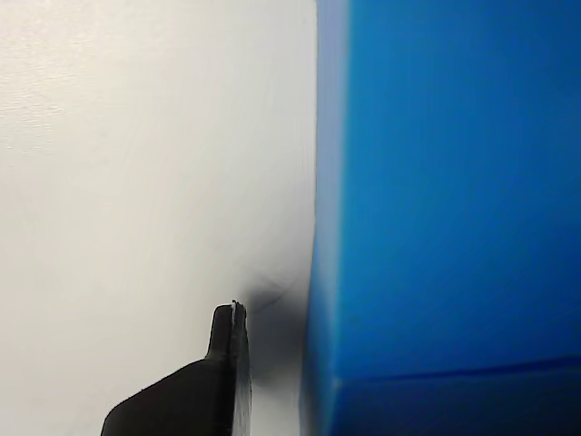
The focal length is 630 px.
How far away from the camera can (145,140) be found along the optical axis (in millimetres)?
121

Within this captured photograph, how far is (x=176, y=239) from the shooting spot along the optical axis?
0.13m

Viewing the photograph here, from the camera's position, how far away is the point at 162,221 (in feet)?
0.42

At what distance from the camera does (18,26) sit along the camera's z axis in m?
0.11

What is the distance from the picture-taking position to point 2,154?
0.12m

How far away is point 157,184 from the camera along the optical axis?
12.5 centimetres

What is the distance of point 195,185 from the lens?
0.412 feet

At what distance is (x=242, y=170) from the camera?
0.12 meters
